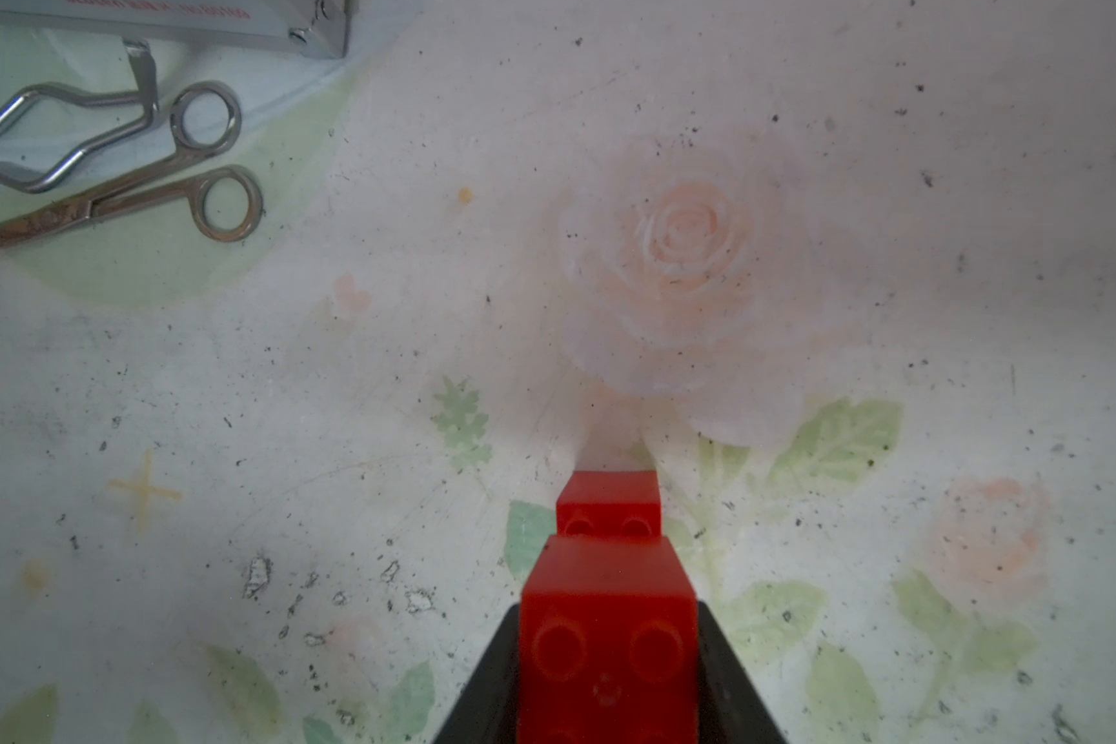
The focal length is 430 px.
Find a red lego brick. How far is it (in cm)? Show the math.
Position in the image: (608, 639)
Edge pixels: (519, 639), (697, 642)
Span in pixels = √((697 − 519)² + (642 − 639)²) = 178 px
True span ≈ 3.1 cm
Depth = focal length × true span / span in pixels = 430 × 3.1 / 178 = 7.5 cm
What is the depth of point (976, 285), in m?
0.16
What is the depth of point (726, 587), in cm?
16.6
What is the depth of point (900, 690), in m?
0.16
